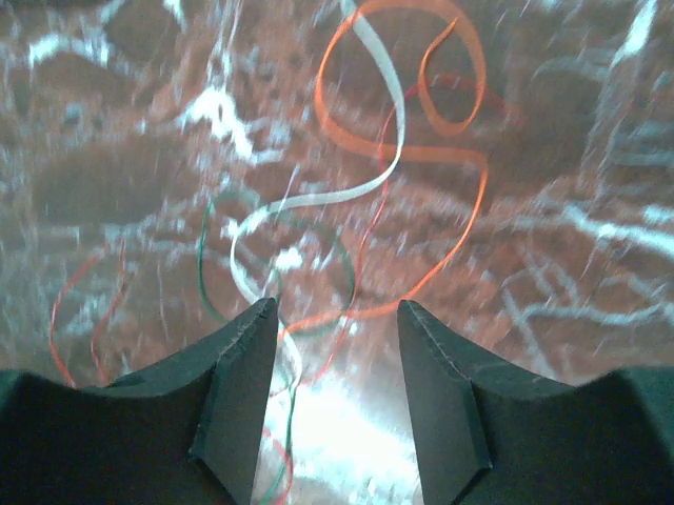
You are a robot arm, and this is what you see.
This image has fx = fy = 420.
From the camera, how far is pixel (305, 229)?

It's roughly 305 millimetres from the lens.

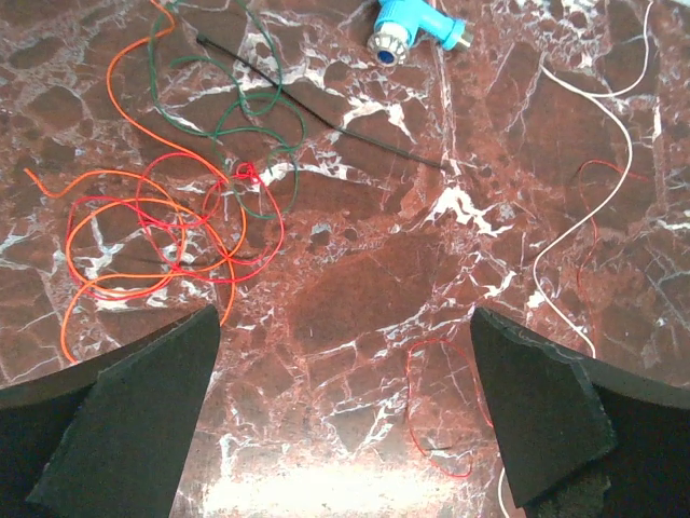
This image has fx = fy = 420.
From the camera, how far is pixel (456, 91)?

It's roughly 411 millimetres from the lens.

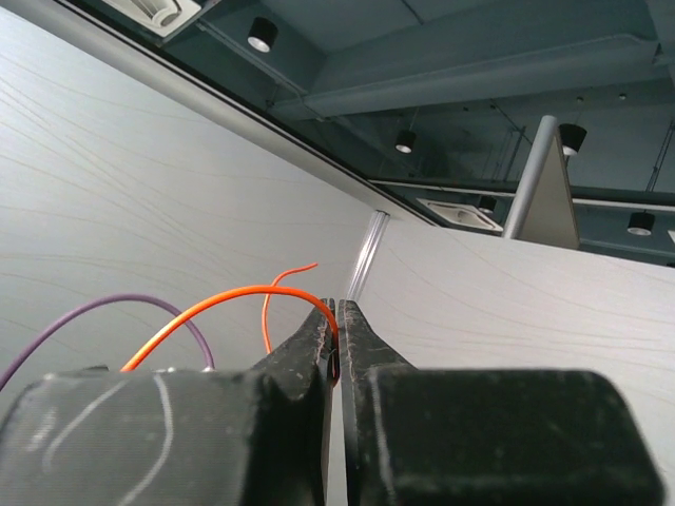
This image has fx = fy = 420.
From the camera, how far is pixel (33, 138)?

It's roughly 653 millimetres from the lens.

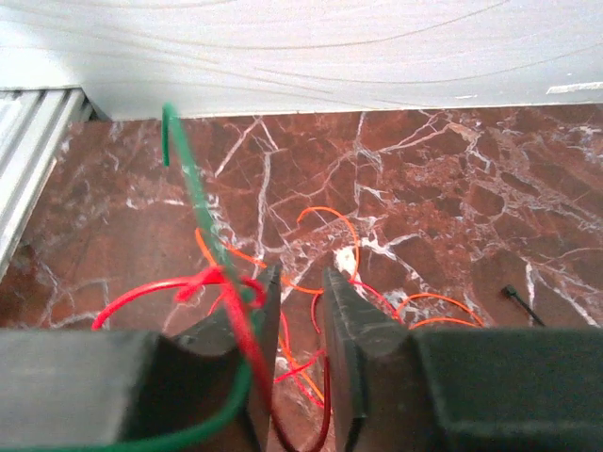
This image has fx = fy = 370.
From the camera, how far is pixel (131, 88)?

It's roughly 442 millimetres from the lens.

